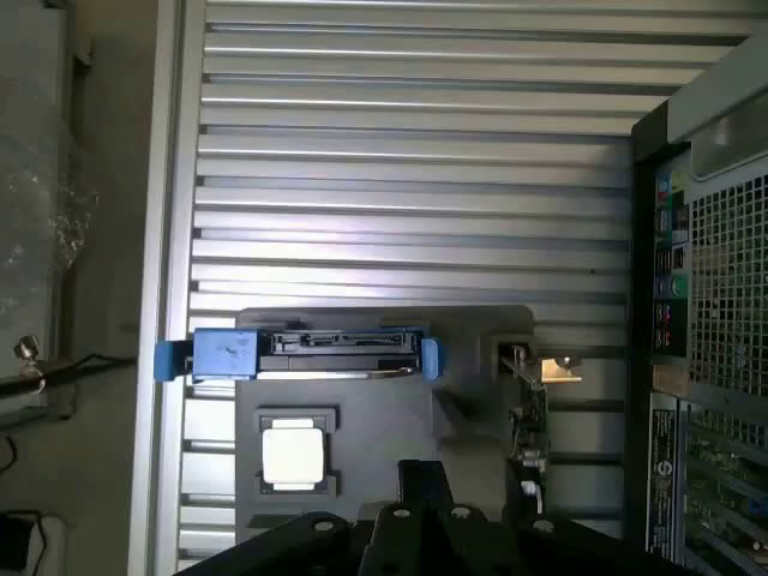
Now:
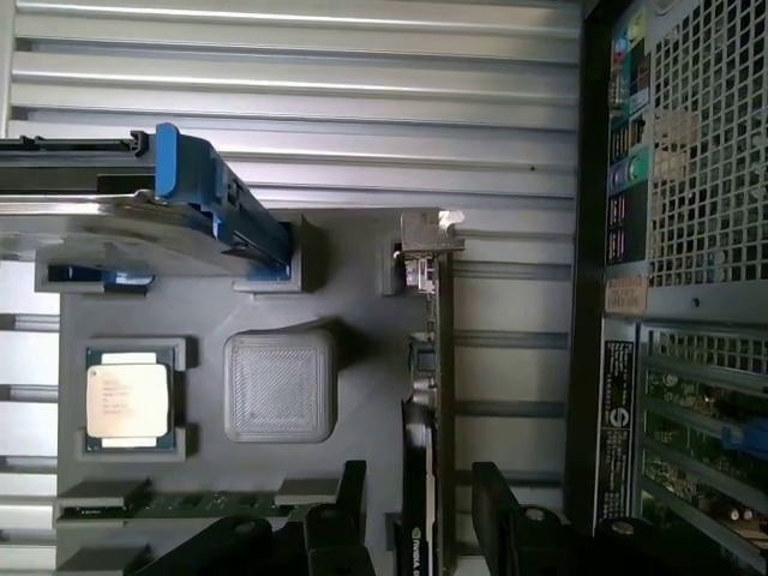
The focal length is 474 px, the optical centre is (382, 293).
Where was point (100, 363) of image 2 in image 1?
[271, 427]
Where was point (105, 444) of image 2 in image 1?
[275, 488]
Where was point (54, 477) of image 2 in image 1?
[230, 510]
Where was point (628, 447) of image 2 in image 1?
[671, 491]
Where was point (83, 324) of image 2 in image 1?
[255, 396]
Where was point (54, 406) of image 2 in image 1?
[230, 457]
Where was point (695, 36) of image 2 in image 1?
[723, 210]
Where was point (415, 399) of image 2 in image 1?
[525, 463]
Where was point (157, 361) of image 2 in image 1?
[314, 426]
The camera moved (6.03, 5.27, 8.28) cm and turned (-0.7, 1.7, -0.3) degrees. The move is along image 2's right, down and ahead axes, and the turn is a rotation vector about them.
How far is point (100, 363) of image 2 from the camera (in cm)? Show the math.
Match in image 1: (271, 427)
Lens distortion: small
Corrected for the turn = (271, 427) rotated by (0.7, -1.7, 0.3) degrees = (256, 421)
Shift in x = 256 - 100 = 156 px
Pixels from centre = 256 - 382 = -126 px
Depth = (focal length · move right - pixels from centre · move ahead) / shift = (474 · 6.03 - (-126) · 8.28) / 156 = (2858.22 - (-1043.28)) / 156 = 3901.5 / 156 = 25.0 cm
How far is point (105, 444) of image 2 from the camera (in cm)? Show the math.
Match in image 1: (275, 488)
Lens distortion: small
Corrected for the turn = (275, 488) rotated by (0.7, -1.7, 0.3) degrees = (260, 482)
Shift in x = 260 - 105 = 155 px
Pixels from centre = 260 - 382 = -122 px
Depth = (focal length · move right - pixels from centre · move ahead) / shift = (474 · 6.03 - (-122) · 8.28) / 155 = (2858.22 - (-1010.16)) / 155 = 3868.38 / 155 = 25.0 cm
